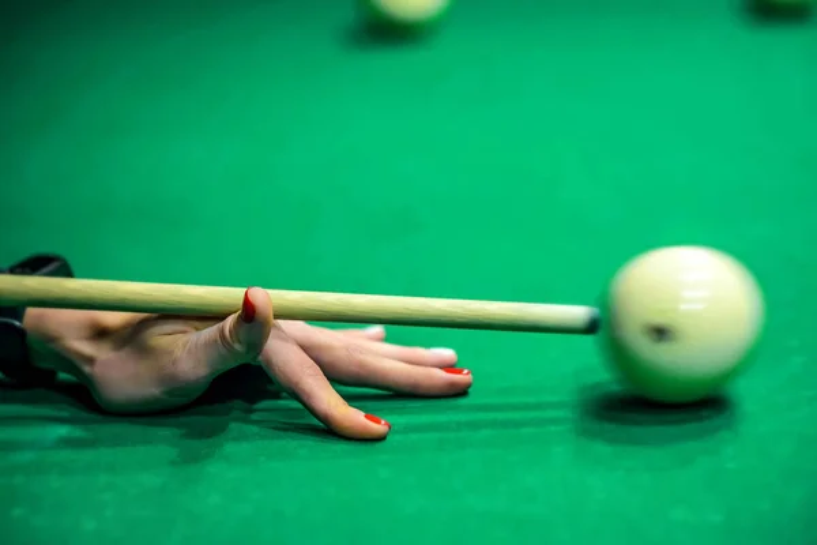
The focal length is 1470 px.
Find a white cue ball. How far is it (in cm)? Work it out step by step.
Position in the image: (681, 323)
Endpoints: (617, 374), (746, 270)
Size in the image = sqrt((746 - 617)**2 + (374 - 270)**2) = 166 px
Actual size ~ 6.8 cm
Depth = focal length * actual size / size in the image = 1470 * 6.8 / 166 = 60.2 cm
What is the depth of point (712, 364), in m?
0.60
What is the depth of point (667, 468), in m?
0.59
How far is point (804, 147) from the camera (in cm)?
86.5
